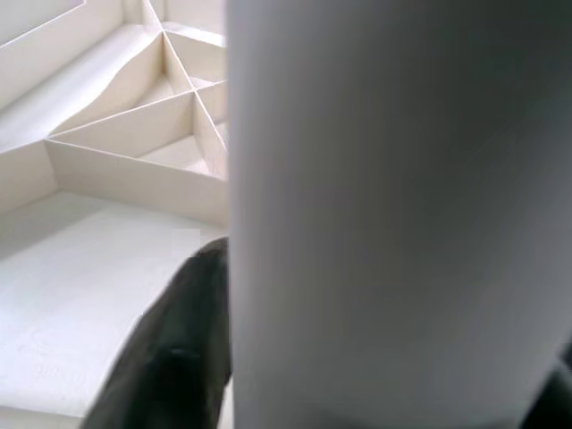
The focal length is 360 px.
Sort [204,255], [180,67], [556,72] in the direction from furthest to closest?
1. [180,67]
2. [204,255]
3. [556,72]

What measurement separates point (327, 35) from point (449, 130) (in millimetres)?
23

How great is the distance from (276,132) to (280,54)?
1.3cm

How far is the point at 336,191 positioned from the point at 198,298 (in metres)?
0.035

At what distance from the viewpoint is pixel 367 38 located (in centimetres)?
5.2

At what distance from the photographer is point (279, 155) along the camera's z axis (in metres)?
0.062

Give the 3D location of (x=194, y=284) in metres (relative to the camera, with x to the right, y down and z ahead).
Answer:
(-0.018, 0.015, 0.071)

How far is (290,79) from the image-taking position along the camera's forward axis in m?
0.059

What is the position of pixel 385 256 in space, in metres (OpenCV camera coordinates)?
(0.015, 0.007, 0.055)

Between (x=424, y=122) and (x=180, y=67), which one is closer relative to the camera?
(x=424, y=122)

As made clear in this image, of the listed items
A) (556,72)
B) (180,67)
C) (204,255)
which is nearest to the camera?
(556,72)

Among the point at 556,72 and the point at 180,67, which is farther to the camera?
the point at 180,67

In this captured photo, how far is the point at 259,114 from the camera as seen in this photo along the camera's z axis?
0.218 ft

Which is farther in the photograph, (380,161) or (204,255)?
(204,255)

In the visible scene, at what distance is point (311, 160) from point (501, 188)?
0.028 metres

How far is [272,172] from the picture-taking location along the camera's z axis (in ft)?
0.207

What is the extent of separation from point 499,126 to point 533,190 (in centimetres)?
1.2

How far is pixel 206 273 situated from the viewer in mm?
73

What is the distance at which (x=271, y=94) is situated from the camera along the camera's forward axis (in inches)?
2.50

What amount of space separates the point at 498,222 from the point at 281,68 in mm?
42

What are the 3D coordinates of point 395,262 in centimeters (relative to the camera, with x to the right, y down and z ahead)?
(1.7, 0.8, 5.5)

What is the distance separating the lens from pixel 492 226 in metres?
0.053

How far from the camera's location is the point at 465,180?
0.052 metres
